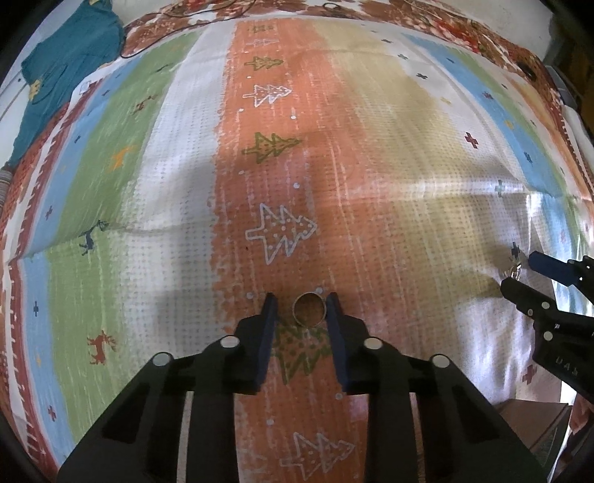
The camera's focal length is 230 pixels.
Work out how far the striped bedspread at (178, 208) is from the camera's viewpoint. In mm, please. 131 millimeters
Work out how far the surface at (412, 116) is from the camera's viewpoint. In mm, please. 165 millimeters
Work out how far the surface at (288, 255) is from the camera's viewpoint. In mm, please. 129 millimeters
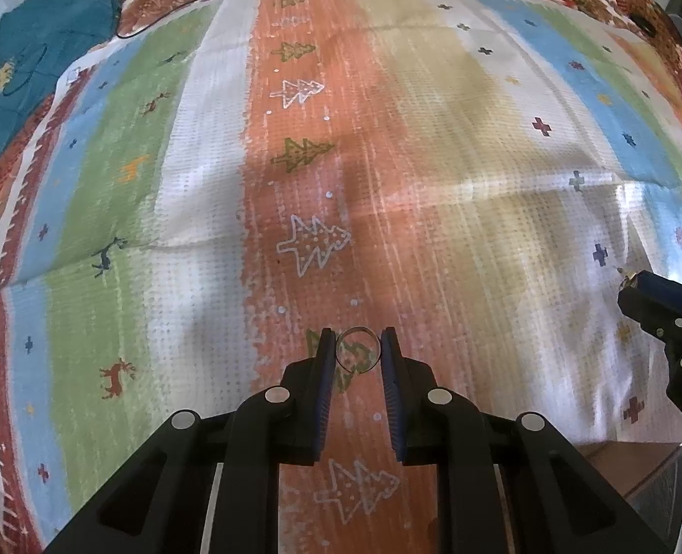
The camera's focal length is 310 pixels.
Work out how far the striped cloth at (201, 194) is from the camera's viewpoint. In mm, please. 182 millimeters
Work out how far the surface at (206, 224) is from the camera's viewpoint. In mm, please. 175 millimeters
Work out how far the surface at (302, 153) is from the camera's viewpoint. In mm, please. 190 millimeters
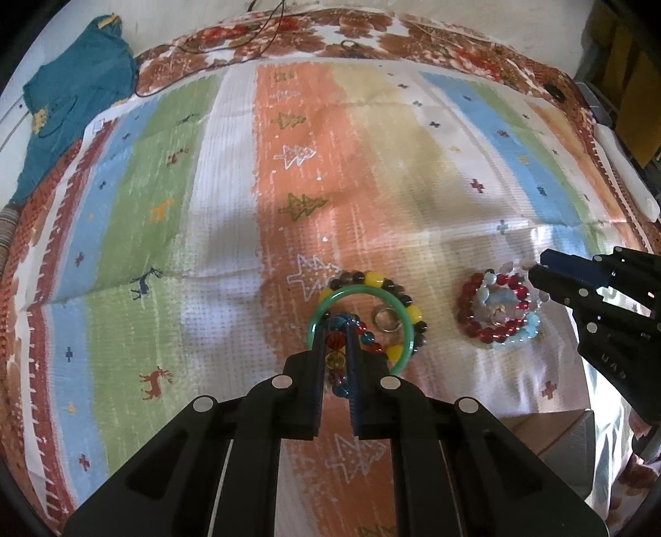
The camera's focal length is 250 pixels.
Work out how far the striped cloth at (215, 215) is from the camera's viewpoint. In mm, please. 203 millimeters
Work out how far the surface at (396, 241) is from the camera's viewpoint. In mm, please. 206 millimeters
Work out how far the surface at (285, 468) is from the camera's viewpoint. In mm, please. 128 millimeters
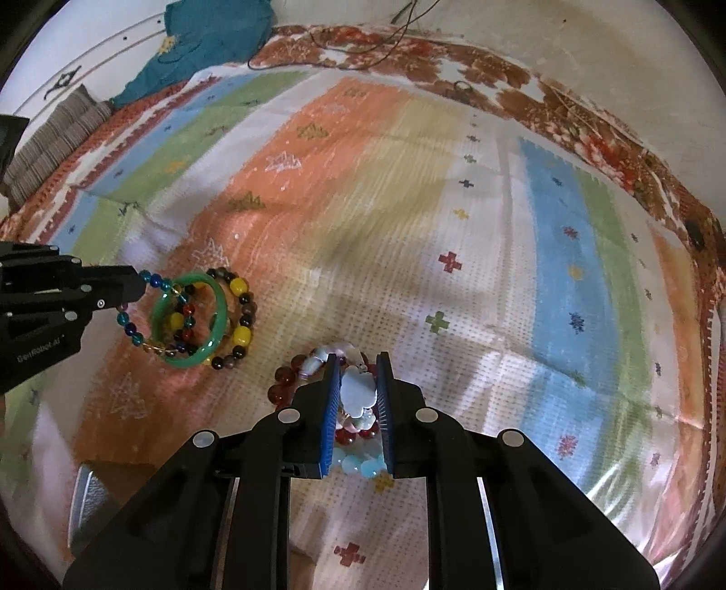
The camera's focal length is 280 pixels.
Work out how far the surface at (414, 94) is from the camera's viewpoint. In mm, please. 374 millimeters
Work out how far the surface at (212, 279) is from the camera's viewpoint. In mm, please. 191 millimeters
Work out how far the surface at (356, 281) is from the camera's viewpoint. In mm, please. 203 millimeters
